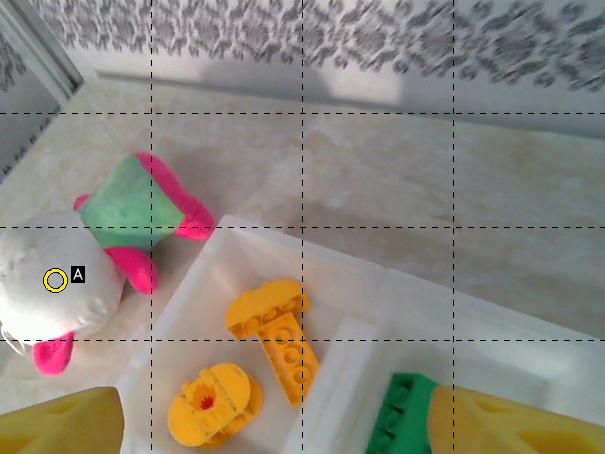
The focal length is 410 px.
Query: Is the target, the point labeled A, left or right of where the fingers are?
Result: left
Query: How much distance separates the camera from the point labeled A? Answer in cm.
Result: approx. 32cm
